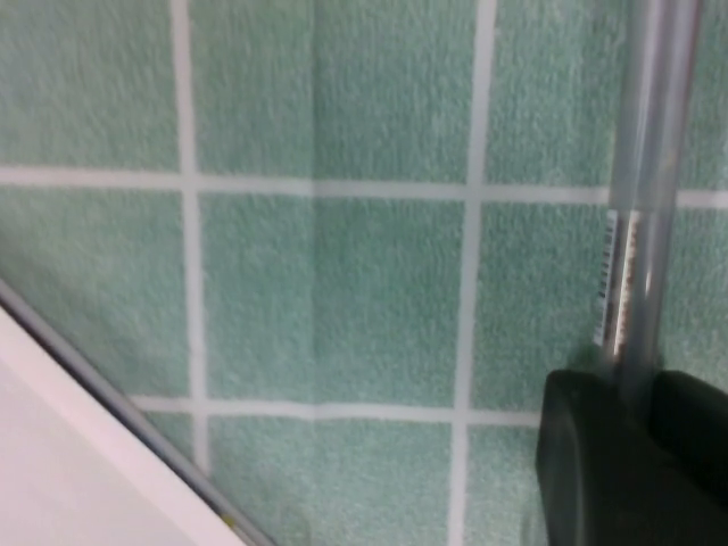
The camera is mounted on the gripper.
Determine whether point (55, 173) is positioned at a distance of less than 2 inches from the camera. Yes or no?
no

Determine whether point (414, 60) is positioned at a distance of less than 8.3 inches from the camera. Yes or no?
yes

Determine whether point (618, 353) is positioned at a distance of less than 3 inches from the camera. Yes or no?
no

Determine whether point (350, 250) is positioned at a distance of less than 3 inches from the camera. Yes or no?
no

Determine whether point (708, 291) is positioned at a distance of less than 3 inches from the camera. Yes or no?
no

